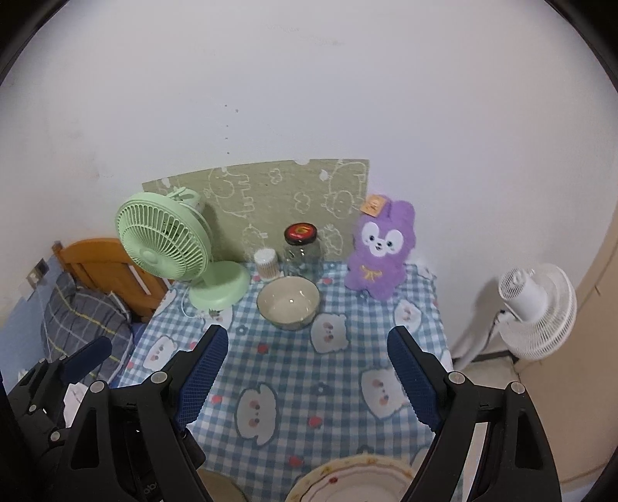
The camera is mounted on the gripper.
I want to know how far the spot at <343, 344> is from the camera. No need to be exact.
roughly 0.44 m
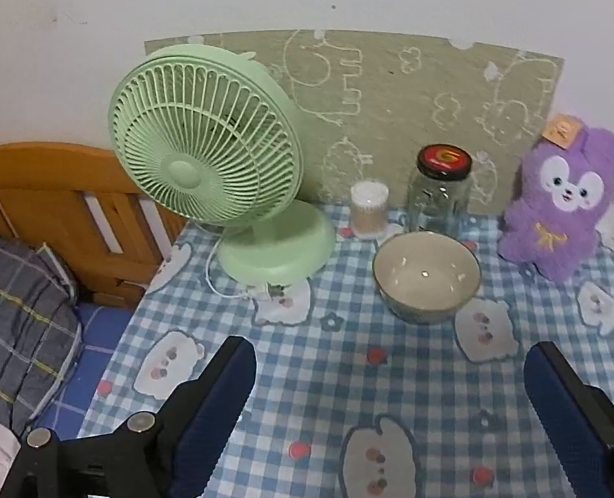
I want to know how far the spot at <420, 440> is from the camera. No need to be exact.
roughly 0.36 m
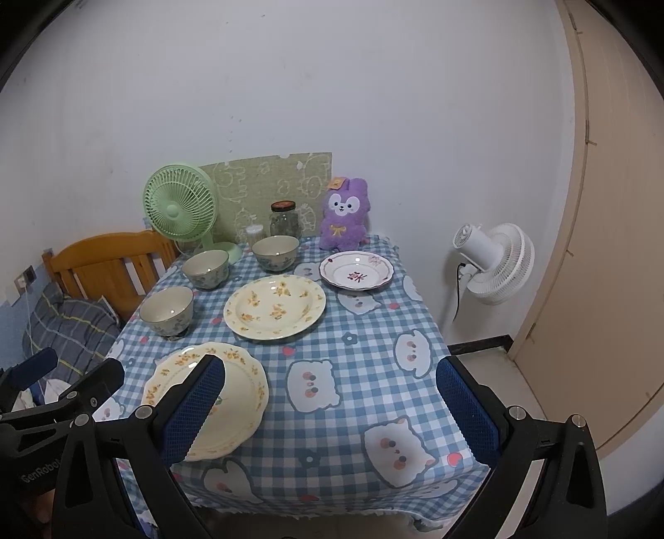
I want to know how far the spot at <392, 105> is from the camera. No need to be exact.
roughly 0.60 m
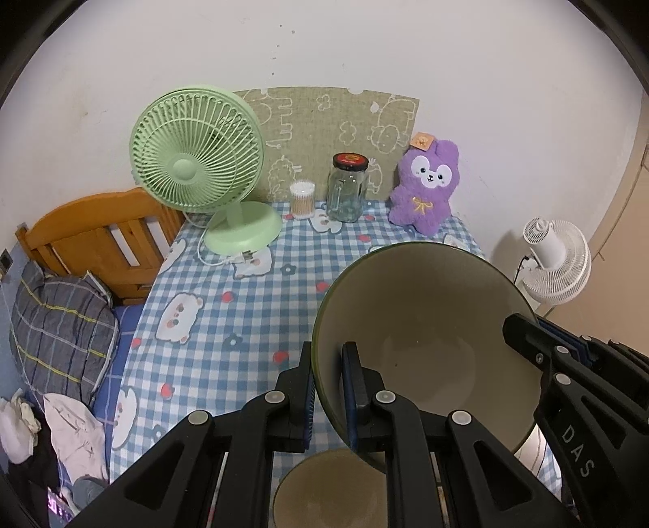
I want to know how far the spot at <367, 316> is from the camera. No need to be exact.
roughly 0.14 m
